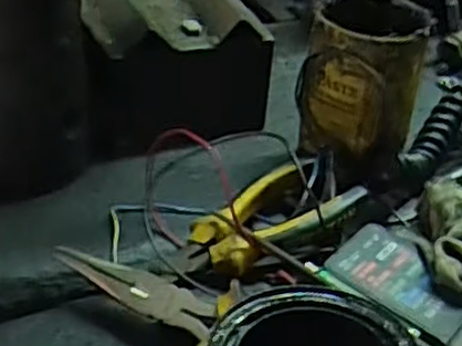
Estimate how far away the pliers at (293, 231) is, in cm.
47.3
